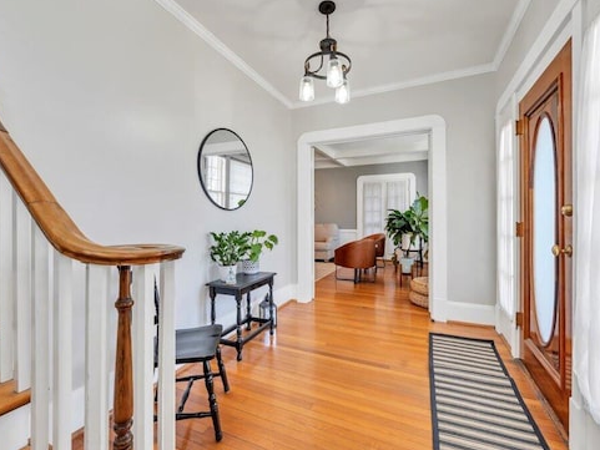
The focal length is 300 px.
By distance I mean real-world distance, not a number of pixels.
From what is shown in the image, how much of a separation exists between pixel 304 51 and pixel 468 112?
1.80 m

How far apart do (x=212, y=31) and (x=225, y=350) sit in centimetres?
270

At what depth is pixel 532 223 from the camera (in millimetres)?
2058

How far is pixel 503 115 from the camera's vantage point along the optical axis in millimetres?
2669

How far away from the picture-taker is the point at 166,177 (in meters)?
2.13

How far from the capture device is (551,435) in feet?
5.07

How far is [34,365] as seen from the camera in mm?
983

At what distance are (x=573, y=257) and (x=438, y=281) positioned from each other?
1847 millimetres

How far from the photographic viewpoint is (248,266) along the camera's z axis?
278cm

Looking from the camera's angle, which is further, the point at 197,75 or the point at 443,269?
the point at 443,269

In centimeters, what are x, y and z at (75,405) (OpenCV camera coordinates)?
(-116, 93, 158)

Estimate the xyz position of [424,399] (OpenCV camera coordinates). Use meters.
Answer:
(0.78, 1.08, 1.86)

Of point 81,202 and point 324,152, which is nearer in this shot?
point 81,202

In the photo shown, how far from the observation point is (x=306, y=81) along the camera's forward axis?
2.09 metres

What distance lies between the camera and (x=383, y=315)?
133 inches

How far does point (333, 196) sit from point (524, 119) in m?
5.84

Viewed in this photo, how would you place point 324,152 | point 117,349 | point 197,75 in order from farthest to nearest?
point 324,152, point 197,75, point 117,349

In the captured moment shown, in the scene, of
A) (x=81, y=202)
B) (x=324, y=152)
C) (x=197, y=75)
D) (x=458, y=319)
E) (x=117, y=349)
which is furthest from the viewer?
(x=324, y=152)

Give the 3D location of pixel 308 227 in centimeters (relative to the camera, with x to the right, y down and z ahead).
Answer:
(12, 3, 389)

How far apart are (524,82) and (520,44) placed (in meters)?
0.33

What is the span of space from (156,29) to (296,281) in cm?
300

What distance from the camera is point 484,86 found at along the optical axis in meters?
2.99

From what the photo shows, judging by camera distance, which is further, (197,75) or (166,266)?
(197,75)
